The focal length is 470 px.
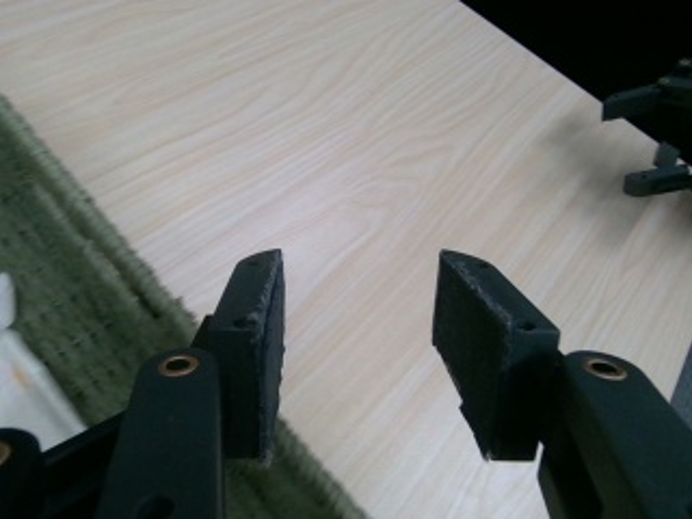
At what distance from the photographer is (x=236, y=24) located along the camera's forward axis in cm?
40.4

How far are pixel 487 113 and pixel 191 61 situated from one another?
0.877ft

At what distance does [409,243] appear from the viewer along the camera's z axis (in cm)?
33.6

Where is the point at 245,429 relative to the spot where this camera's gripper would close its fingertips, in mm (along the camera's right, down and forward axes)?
(-20, 20, -38)

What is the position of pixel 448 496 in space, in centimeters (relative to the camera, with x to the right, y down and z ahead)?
(5.5, 12.7, 25.4)

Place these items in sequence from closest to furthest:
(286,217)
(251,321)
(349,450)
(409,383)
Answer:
(251,321) < (349,450) < (409,383) < (286,217)

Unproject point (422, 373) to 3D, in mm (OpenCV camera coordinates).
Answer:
(46, 69, 287)

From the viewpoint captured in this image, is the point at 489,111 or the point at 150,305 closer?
the point at 150,305

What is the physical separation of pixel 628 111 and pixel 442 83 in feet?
0.524

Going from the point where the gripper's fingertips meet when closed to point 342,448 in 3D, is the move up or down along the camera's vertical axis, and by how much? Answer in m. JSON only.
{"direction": "down", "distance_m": 0.093}

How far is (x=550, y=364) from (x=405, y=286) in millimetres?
240

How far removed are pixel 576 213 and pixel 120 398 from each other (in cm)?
37.1

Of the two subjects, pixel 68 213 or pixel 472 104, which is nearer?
pixel 68 213

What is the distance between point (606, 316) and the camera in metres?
0.355

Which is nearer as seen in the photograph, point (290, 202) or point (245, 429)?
point (245, 429)

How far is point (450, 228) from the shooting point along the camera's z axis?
35.6 cm

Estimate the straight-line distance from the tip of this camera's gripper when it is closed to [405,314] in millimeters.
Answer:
195

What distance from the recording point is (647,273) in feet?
1.286

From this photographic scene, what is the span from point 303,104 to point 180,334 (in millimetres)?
277

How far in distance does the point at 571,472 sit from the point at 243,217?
0.263m

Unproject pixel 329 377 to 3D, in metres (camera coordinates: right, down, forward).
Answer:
(-0.010, 0.067, 0.267)

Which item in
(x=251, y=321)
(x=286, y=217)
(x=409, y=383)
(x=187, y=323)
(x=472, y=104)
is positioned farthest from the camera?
(x=472, y=104)

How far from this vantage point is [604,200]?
42.6 centimetres

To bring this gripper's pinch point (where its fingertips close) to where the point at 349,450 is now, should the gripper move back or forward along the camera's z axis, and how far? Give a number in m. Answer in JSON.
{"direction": "forward", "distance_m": 0.136}

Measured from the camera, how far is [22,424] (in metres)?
0.192

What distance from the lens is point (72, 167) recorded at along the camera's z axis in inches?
11.29

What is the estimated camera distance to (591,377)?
0.222 ft
